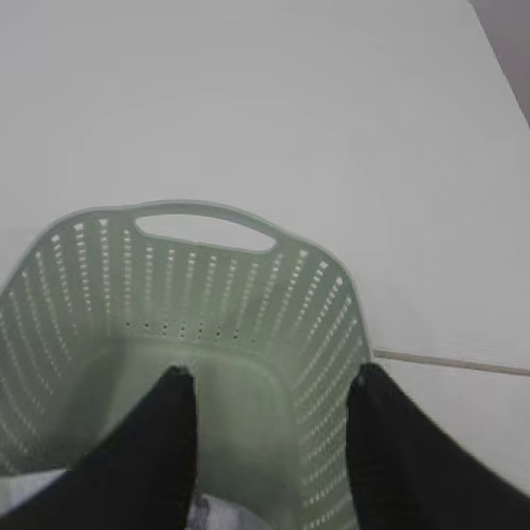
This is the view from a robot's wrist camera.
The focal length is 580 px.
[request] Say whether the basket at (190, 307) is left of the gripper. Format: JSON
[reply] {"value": true}
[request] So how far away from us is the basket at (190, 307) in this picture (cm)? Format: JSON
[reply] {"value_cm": 31.5}
